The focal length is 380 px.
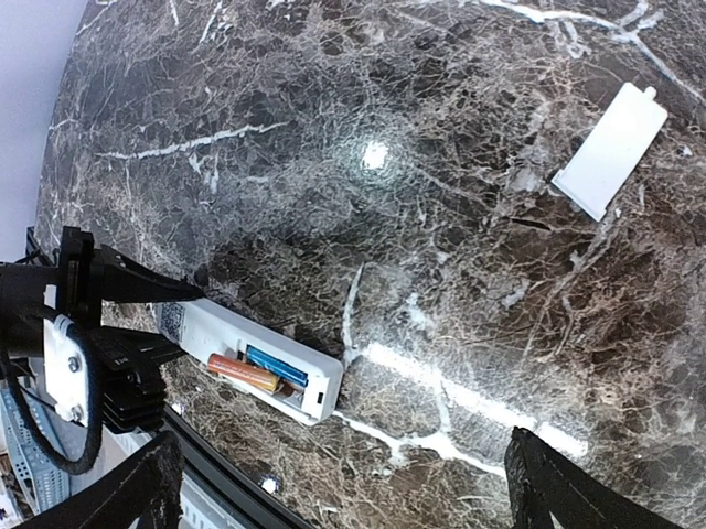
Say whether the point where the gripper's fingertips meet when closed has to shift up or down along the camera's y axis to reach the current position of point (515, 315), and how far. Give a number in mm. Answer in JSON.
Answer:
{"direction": "up", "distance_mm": 30}

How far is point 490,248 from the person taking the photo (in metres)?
0.158

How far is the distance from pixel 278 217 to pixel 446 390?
13.2 cm

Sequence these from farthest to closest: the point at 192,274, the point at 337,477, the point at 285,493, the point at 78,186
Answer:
the point at 78,186
the point at 192,274
the point at 285,493
the point at 337,477

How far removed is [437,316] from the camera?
0.172m

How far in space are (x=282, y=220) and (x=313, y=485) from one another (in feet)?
0.549

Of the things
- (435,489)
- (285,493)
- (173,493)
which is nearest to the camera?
(173,493)

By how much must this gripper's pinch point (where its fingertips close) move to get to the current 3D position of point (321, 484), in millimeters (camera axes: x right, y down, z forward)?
(-14, 86, 117)

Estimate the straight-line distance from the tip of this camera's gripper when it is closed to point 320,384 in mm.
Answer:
94

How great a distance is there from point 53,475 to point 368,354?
697 millimetres

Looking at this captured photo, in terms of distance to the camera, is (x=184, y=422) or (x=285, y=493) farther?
(x=184, y=422)

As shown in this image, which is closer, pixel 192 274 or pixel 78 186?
pixel 192 274

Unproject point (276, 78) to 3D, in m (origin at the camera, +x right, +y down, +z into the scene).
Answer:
(-0.041, -0.117, 0.214)

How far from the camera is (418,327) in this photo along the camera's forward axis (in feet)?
0.579

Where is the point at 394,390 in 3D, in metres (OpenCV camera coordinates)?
(0.026, 0.064, 0.184)

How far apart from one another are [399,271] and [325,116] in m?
0.094

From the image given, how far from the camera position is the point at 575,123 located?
13.4 cm

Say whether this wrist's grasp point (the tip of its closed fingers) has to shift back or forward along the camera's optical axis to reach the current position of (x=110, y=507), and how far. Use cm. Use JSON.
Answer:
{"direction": "back", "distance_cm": 3.7}

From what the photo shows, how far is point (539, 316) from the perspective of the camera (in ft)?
0.484

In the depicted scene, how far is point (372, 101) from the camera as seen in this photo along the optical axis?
0.183 metres

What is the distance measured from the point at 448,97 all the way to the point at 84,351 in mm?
196

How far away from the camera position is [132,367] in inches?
5.20

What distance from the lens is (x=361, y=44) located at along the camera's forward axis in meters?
0.184

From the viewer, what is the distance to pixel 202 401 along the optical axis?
0.263 metres

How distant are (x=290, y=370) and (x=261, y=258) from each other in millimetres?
71

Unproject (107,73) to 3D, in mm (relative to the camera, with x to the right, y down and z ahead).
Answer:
(-275, -225, 344)

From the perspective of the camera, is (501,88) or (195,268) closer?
(501,88)
